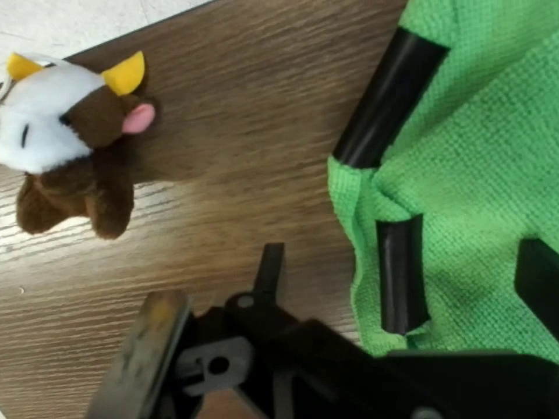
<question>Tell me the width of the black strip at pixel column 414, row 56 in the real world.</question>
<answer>0.7 inches</answer>
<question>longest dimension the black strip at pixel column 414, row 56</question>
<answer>1.9 inches</answer>
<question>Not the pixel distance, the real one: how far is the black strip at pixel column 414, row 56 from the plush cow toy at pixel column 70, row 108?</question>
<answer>4.6 inches</answer>
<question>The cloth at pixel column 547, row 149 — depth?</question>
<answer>5.6 inches</answer>
